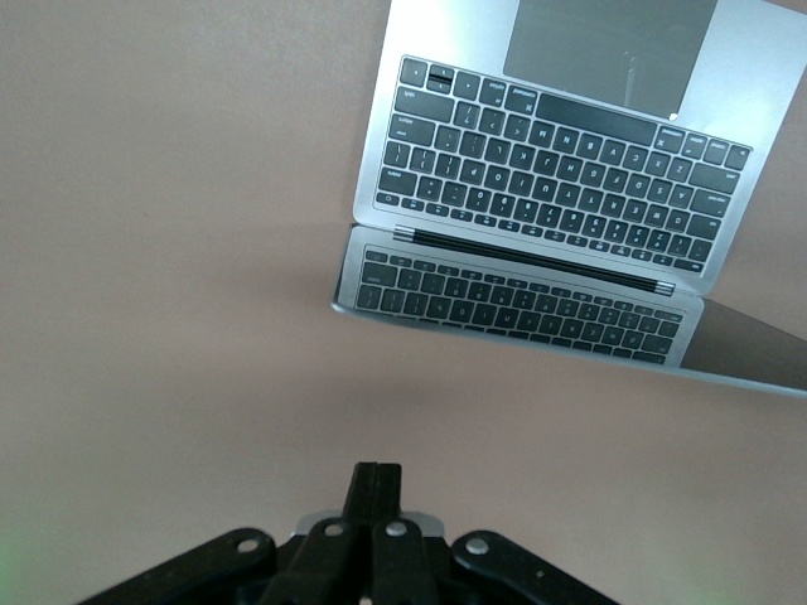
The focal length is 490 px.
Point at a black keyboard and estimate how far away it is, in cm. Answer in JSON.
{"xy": [494, 154], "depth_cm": 35.3}
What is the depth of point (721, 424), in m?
0.449
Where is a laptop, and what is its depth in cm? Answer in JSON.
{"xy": [584, 141], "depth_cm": 35.5}
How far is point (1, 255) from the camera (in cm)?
35.2
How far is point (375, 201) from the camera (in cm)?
35.8
